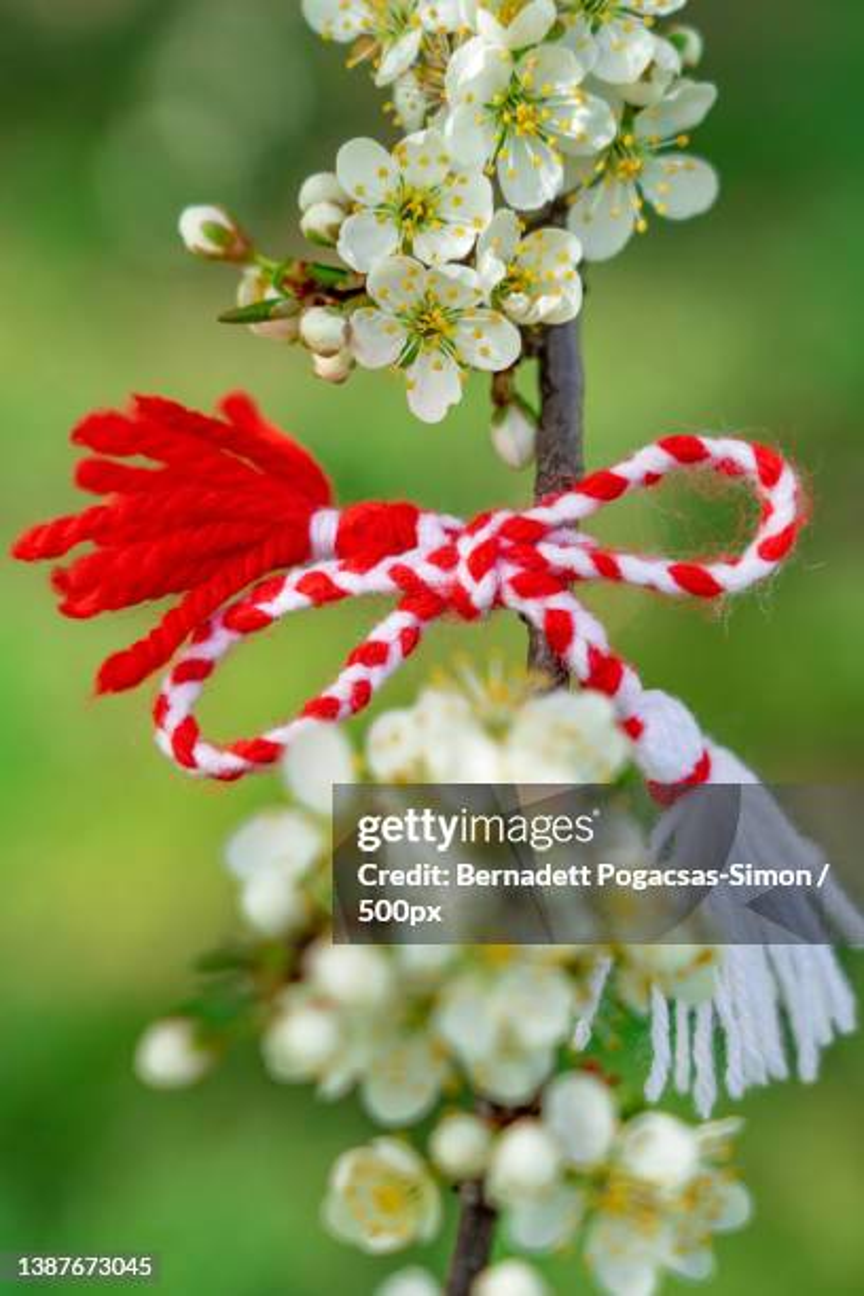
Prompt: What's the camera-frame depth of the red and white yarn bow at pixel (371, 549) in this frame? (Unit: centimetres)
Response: About 28.3 centimetres.

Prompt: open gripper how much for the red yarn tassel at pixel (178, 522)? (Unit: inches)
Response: 1.2 inches, roughly.

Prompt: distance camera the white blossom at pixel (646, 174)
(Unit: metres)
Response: Maybe 0.304 metres.

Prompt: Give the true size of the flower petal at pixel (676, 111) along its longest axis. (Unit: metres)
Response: About 0.010 metres.

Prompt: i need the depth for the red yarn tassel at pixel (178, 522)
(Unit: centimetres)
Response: Depth: 28.3 centimetres.

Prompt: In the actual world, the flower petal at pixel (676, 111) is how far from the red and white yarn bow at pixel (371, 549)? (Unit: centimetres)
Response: The distance is about 6.2 centimetres.

